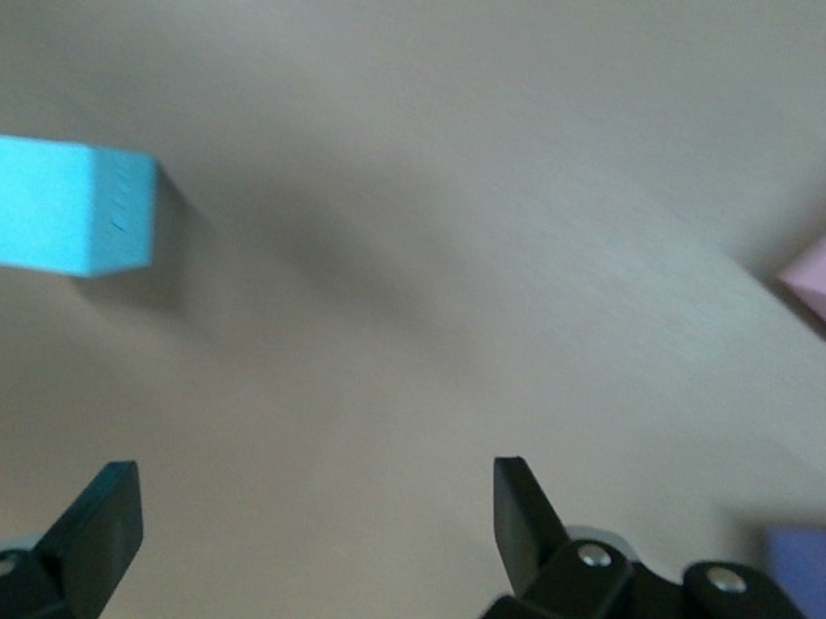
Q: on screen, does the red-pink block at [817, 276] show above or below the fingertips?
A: above
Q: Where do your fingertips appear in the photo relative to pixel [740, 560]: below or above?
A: above
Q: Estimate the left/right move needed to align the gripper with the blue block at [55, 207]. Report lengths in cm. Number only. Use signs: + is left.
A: +12.3
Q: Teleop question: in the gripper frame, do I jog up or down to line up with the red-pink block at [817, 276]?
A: up
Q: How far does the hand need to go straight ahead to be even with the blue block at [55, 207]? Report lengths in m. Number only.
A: 0.111
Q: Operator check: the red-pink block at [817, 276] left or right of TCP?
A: right
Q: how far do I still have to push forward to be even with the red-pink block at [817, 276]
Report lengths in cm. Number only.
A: 11.3
